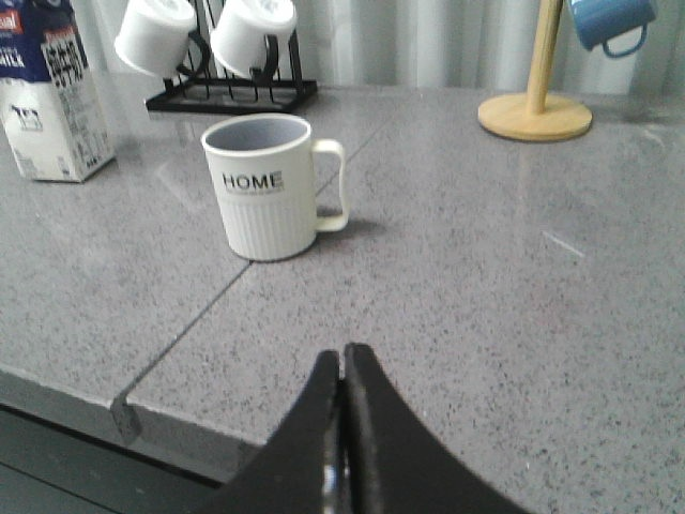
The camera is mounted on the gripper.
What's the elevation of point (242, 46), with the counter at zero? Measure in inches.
approx. 3.8 inches

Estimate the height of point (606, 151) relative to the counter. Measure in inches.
approx. 0.0 inches

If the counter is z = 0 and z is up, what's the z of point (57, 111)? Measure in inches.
approx. 3.2 inches

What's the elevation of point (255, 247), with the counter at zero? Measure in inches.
approx. 0.6 inches

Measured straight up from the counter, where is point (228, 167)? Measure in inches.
approx. 3.4 inches

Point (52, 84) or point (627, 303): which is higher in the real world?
point (52, 84)

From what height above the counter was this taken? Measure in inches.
approx. 9.4 inches

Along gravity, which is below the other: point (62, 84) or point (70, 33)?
point (62, 84)

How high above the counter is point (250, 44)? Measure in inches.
approx. 3.9 inches

